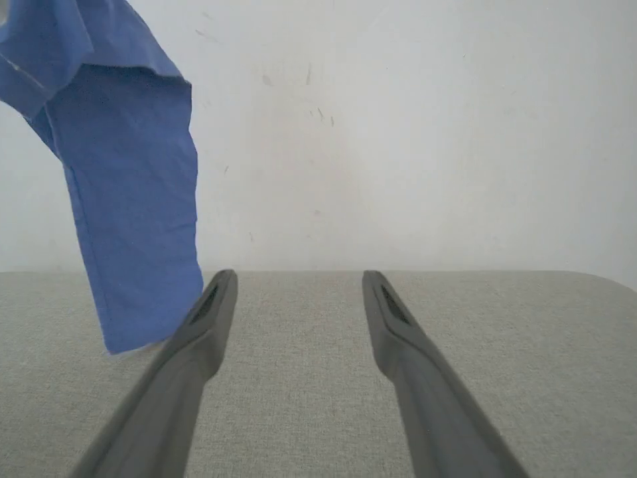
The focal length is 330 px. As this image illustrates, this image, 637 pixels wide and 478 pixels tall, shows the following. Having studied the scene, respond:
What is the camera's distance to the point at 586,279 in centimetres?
45.8

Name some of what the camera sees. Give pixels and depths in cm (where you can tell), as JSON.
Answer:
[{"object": "pale wall", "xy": [443, 133], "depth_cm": 53.3}, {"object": "garment", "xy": [138, 219]}]

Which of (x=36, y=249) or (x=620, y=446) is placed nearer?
(x=620, y=446)

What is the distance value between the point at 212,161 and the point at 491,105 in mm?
448

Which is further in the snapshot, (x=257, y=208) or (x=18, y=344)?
(x=257, y=208)

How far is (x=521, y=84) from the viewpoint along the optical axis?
505 millimetres

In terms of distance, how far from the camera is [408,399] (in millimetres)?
72

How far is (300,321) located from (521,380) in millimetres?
213

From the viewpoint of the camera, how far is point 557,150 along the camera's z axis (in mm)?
533

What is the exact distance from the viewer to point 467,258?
1.971 feet

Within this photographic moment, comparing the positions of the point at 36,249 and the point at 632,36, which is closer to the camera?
the point at 632,36

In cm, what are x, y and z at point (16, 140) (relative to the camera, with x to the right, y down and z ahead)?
(-53.3, -17.5, 55.6)

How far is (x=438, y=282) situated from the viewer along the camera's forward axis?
0.443 meters

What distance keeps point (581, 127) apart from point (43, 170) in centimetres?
90.4

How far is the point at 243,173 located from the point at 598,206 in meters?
0.598

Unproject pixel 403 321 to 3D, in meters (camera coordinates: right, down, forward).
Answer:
(0.024, 0.023, 0.091)

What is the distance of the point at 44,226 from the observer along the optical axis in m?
0.613

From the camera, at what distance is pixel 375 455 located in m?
0.214
